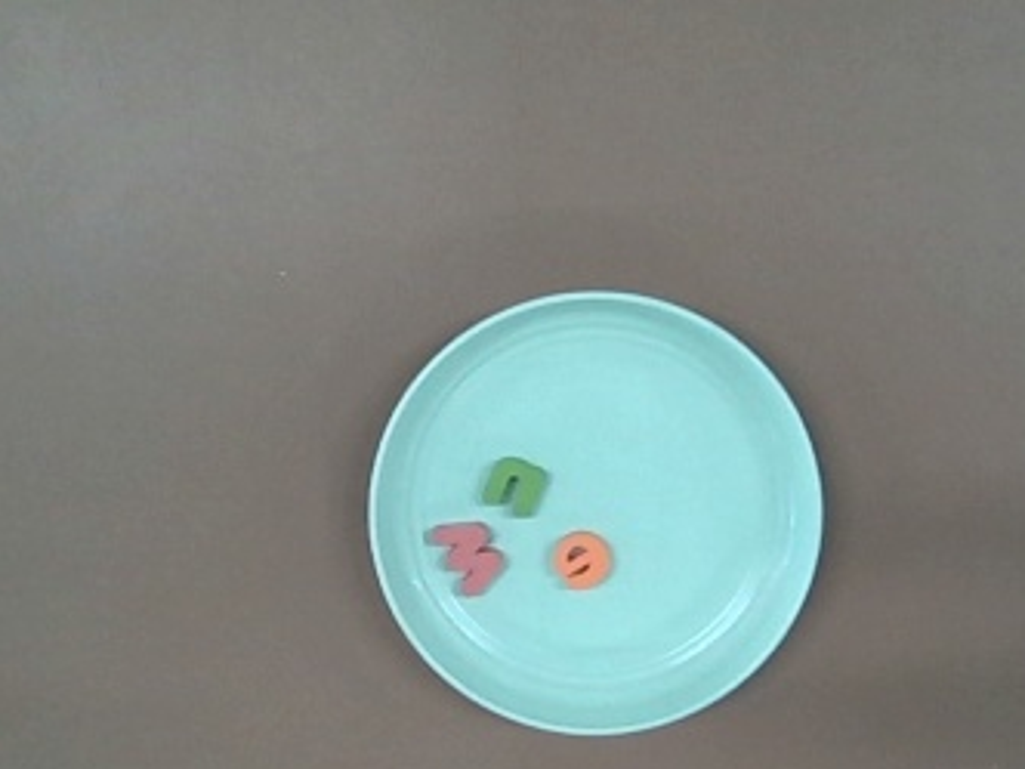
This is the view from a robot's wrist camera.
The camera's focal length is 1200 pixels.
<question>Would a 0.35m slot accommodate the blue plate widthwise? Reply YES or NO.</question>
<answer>YES.</answer>
